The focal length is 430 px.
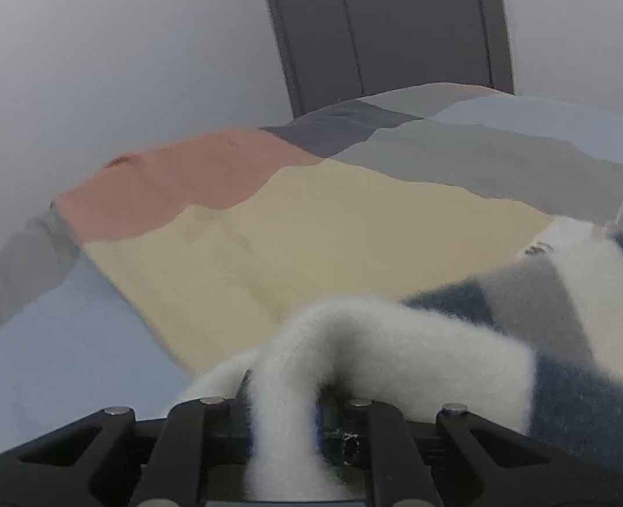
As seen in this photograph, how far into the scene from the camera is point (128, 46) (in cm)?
108.3

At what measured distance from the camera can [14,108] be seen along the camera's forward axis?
0.877 metres

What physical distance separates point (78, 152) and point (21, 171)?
16.9cm

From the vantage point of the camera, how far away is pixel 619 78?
83.9cm

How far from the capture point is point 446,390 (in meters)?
0.112

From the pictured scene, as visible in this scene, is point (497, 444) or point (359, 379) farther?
point (359, 379)

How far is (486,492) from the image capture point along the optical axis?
6.1cm

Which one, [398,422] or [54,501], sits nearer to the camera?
[54,501]

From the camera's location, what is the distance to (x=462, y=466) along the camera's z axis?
0.245 feet

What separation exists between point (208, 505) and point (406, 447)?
0.042 m

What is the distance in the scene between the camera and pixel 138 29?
1092 mm

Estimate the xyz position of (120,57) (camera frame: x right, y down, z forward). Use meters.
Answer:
(-0.524, -0.563, 1.074)

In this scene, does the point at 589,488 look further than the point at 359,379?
No

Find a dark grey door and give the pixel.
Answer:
(380, 4)

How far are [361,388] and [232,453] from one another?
1.65 inches

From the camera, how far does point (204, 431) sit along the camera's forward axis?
3.55 inches

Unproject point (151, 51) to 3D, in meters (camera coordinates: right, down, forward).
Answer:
(-0.459, -0.602, 1.145)

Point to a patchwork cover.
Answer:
(317,230)

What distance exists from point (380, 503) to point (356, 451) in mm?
35
